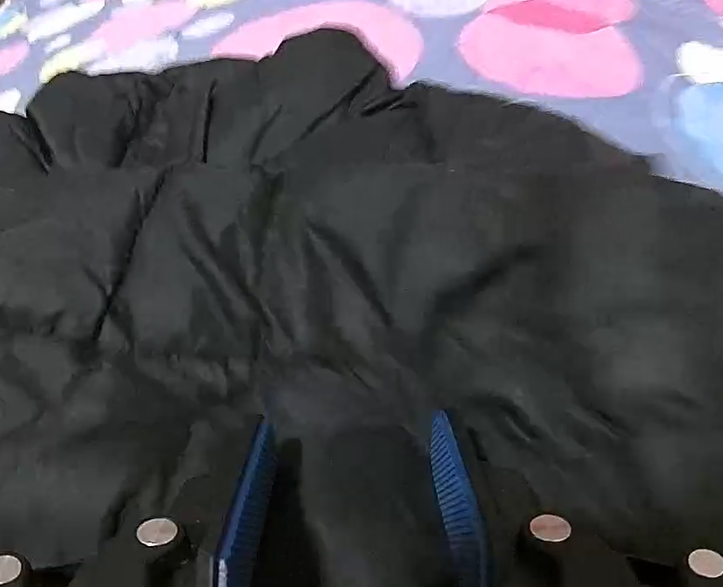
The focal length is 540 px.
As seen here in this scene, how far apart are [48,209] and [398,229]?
139mm

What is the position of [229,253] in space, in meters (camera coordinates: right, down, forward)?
(-0.041, -0.013, 0.163)

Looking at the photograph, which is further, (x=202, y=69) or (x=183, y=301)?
(x=202, y=69)

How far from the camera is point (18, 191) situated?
0.204 meters

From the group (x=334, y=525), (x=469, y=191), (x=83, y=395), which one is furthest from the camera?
(x=469, y=191)

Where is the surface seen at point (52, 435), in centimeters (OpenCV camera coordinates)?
(-8.4, 3.9, 12.5)

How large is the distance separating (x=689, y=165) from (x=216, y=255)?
217 millimetres

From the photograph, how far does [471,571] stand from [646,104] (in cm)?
27.0

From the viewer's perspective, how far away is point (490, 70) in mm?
285

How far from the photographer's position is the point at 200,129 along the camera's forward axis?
0.742 ft

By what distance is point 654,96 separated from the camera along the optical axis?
25.7 centimetres

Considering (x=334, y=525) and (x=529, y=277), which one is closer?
(x=334, y=525)

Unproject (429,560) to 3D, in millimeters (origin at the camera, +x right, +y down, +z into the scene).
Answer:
(15, 58, 105)

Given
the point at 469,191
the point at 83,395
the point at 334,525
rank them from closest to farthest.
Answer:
the point at 334,525 → the point at 83,395 → the point at 469,191

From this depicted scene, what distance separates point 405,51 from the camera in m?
0.309

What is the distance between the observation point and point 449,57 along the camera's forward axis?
0.299m

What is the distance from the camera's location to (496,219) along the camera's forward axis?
0.149 m

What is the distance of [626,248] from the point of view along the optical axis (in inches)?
5.39

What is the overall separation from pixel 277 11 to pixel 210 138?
22.6cm

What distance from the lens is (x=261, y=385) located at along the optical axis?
0.141 m

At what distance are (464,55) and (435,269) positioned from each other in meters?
0.212

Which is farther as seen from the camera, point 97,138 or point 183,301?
point 97,138

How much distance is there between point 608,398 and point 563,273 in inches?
1.43
